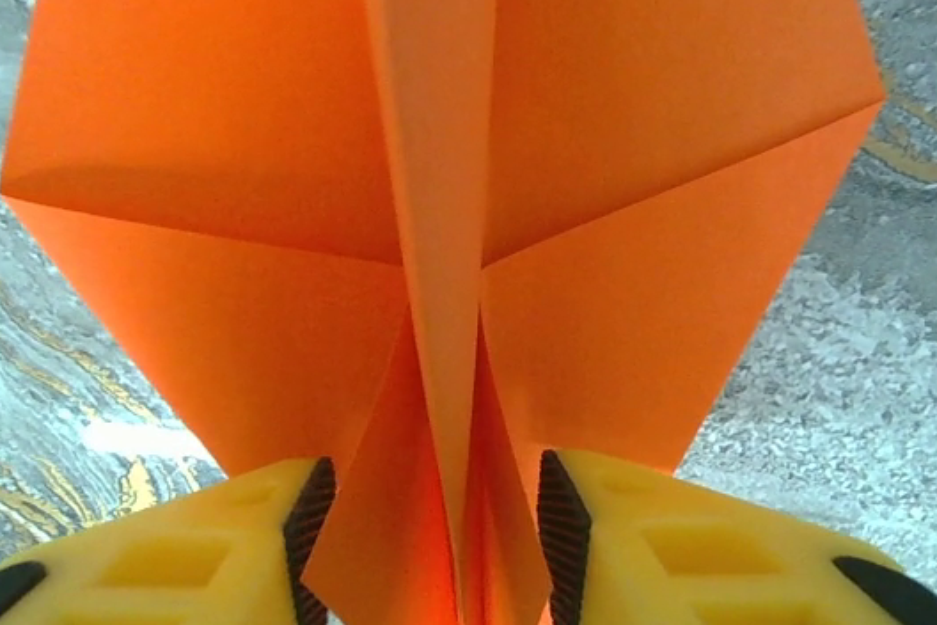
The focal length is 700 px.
Prompt: How close are the fingertips to the creased bright orange paper sheet at (343, 77), distance-wise (inches)? Round it. Leave out the unit.
Response: 2

